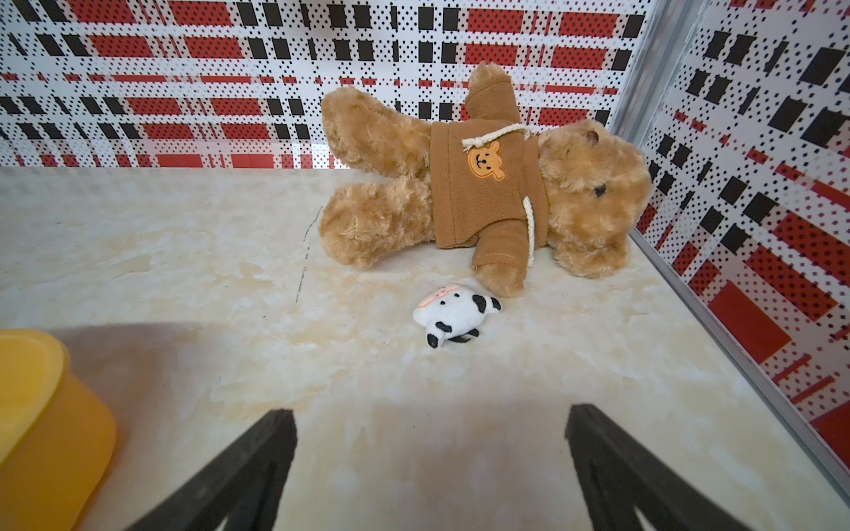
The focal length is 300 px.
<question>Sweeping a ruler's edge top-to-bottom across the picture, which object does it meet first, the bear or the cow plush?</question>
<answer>the bear</answer>
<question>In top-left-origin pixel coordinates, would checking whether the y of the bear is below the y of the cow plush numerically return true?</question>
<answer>yes</answer>
